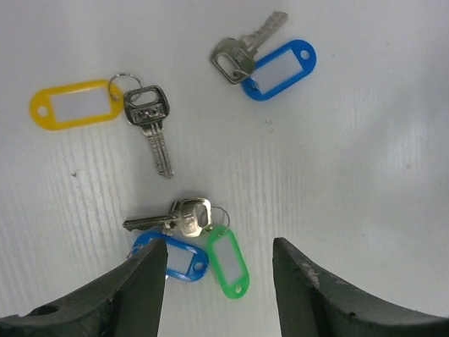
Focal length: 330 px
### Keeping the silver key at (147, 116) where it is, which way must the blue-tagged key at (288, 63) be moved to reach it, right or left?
left

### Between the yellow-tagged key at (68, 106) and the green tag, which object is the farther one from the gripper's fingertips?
yellow-tagged key

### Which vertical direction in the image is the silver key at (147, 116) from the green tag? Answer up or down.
up

